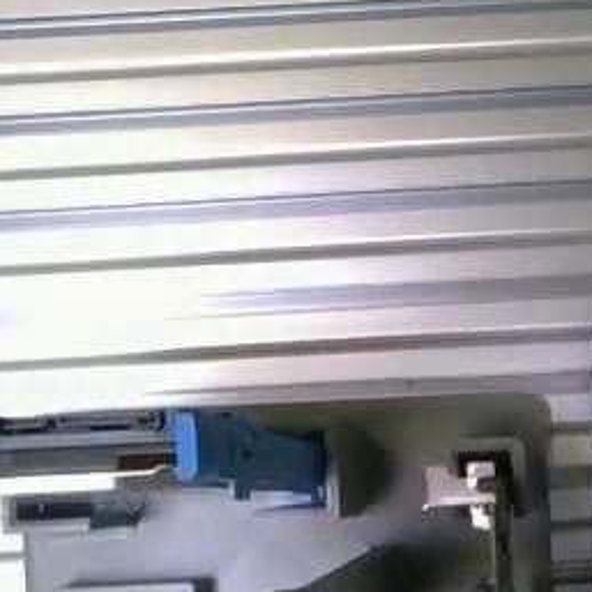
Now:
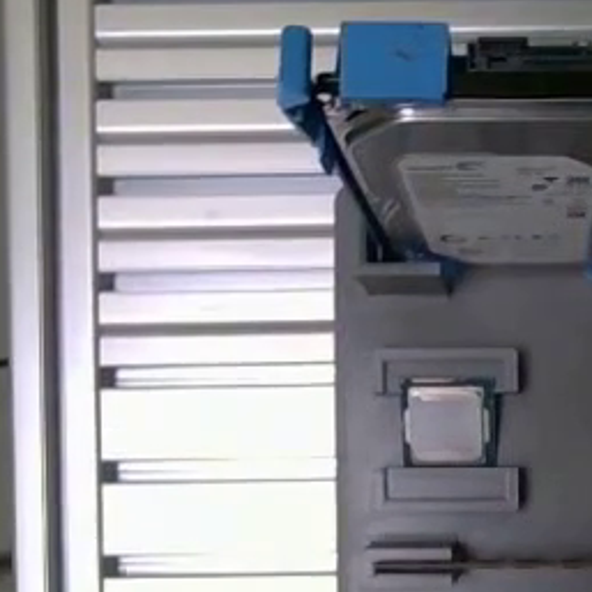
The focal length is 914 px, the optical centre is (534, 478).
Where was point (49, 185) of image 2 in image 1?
out of view
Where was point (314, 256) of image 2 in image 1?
hidden
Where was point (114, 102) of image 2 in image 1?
out of view
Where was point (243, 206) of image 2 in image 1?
out of view
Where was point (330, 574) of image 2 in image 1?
out of view
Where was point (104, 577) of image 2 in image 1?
out of view
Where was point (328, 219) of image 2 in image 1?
hidden
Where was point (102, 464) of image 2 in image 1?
out of view
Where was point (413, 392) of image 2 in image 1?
out of view
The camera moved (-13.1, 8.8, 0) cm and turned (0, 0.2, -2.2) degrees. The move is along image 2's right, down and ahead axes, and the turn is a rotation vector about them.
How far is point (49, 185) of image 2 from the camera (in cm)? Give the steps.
Same point in image 1: out of view, so can't triangulate
Depth by eye: about 37.9 cm
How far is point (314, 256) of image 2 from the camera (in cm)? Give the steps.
Same point in image 1: hidden, so can't triangulate
Depth by eye: about 37.6 cm
